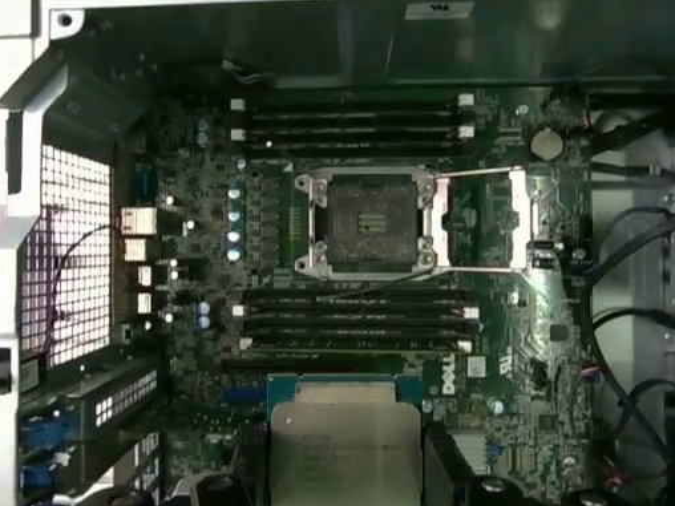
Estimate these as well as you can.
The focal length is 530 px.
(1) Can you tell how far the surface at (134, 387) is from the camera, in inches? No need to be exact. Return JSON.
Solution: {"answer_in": 12}
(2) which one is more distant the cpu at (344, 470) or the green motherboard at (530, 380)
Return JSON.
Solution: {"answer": "green motherboard"}
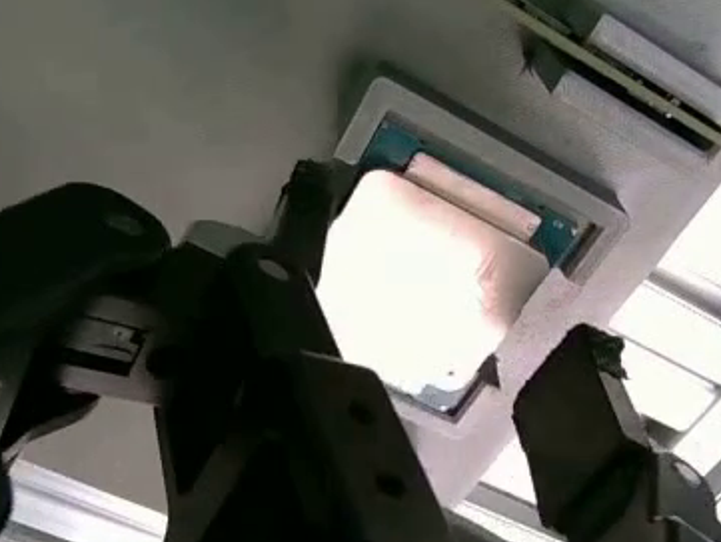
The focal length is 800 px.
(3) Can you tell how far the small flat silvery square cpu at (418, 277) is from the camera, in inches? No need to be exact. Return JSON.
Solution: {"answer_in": 6}
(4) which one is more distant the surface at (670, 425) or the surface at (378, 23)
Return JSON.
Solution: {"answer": "surface at (670, 425)"}
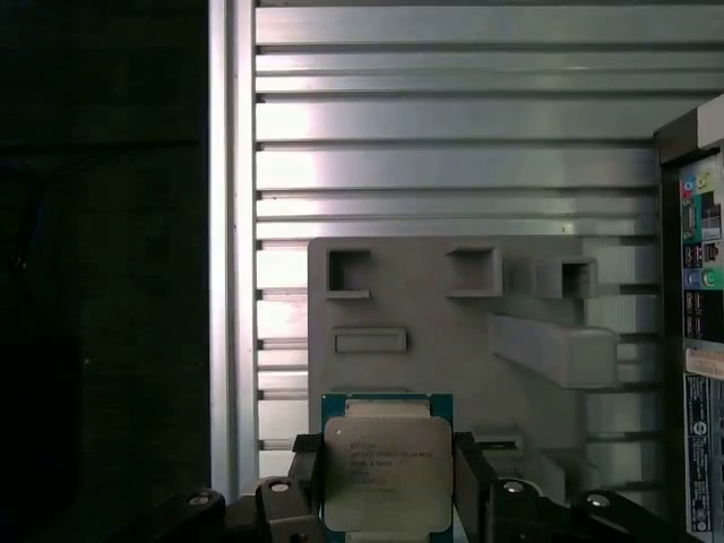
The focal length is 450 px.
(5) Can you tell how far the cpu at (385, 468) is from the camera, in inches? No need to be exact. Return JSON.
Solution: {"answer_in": 6}
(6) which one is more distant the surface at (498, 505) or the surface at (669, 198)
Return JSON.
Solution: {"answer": "surface at (669, 198)"}
